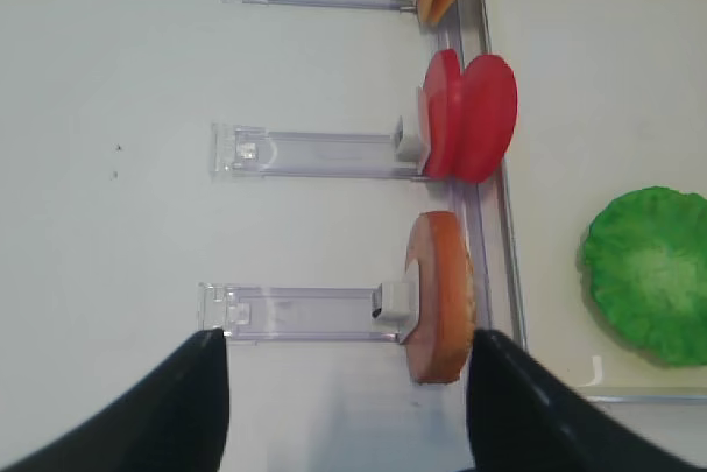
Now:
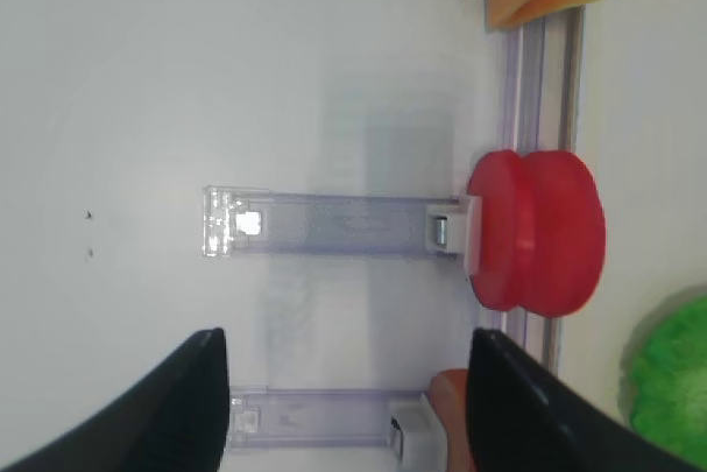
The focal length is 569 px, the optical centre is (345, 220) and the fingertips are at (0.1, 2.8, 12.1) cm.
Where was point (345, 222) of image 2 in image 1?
[323, 153]
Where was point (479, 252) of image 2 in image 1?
[428, 132]
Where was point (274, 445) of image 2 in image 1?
[264, 340]
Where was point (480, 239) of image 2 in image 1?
[428, 121]
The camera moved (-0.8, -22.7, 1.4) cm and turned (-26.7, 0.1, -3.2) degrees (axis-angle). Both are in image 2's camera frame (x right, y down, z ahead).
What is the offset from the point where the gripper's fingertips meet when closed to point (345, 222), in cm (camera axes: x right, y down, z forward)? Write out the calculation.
In image 1: (323, 153)
Lens distortion: small
Without the rotation = (323, 153) rotated by (26.7, -0.1, 3.2) degrees = (331, -157)
Disparity in y = -157 - 222 = -379 px
Pixels from centre = -157 - 220 = -377 px
Depth = (focal length · move down - pixels from centre · move ahead) / disparity = (569 · (-22.7) - (-377) · 1.4) / (-379) = (-12916.3 - (-527.8)) / (-379) = -12388.5 / (-379) = 32.7 cm
Right of the camera = (x - centre x) · depth / focal length = (345 - 345) · 32.7 / 569 = 0.0 cm
Down from the camera = (y - centre y) · depth / focal length = (222 - 220) · 32.7 / 569 = 0.1 cm
Offset = (right, down, depth) - fingertips = (0.0, 0.1, 32.7) - (0.1, 2.8, 12.1) = (-0.1, -2.7, 20.6) cm
Is that point where the fingertips would close? no
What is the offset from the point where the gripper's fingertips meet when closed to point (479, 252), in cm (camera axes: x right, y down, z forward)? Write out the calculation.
In image 1: (428, 132)
Lens distortion: small
Without the rotation = (428, 132) rotated by (26.7, -0.1, 3.2) degrees = (459, -179)
Disparity in y = -179 - 252 = -431 px
Pixels from centre = -179 - 220 = -399 px
Depth = (focal length · move down - pixels from centre · move ahead) / disparity = (569 · (-22.7) - (-399) · 1.4) / (-431) = (-12916.3 - (-558.6)) / (-431) = -12357.7 / (-431) = 28.7 cm
Right of the camera = (x - centre x) · depth / focal length = (479 - 345) · 28.7 / 569 = 6.8 cm
Down from the camera = (y - centre y) · depth / focal length = (252 - 220) · 28.7 / 569 = 1.6 cm
Offset = (right, down, depth) - fingertips = (6.8, 1.6, 28.7) - (0.1, 2.8, 12.1) = (6.7, -1.2, 16.6) cm
Is that point where the fingertips would close? no
